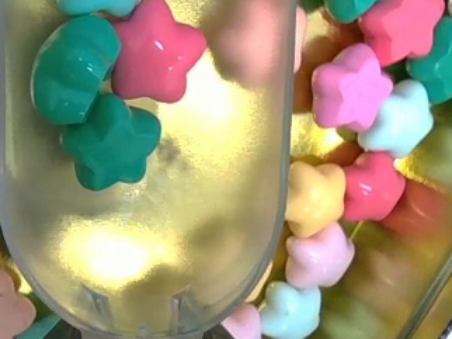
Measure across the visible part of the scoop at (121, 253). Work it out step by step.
Physical span ≈ 5.1 cm
Opposite edges: (11, 253), (271, 253)
Span in pixels = 271 - 11 = 260 px
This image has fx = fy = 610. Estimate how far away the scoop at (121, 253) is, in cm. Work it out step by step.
Depth = focal length * physical span / span in pixels = 610 * 5.1 / 260 = 12.0 cm
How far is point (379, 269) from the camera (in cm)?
19.7
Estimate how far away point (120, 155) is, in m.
0.113
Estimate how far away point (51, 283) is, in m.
0.118
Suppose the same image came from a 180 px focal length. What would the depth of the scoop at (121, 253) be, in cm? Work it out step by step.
Depth = focal length * physical span / span in pixels = 180 * 5.1 / 260 = 3.5 cm
